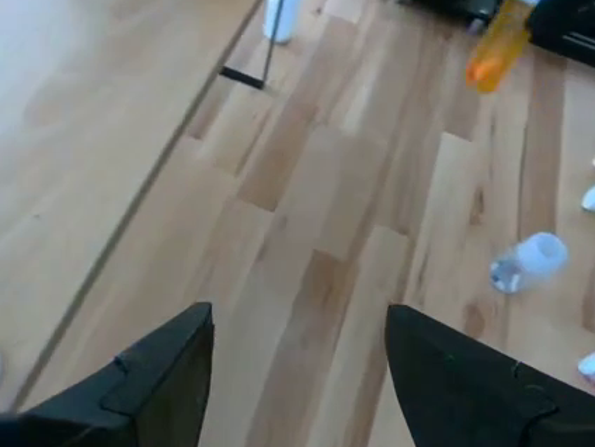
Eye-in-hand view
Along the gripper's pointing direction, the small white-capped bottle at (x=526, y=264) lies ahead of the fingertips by 25 centimeters.
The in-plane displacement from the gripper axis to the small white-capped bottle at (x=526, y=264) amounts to 20 centimeters to the right and 9 centimeters down.
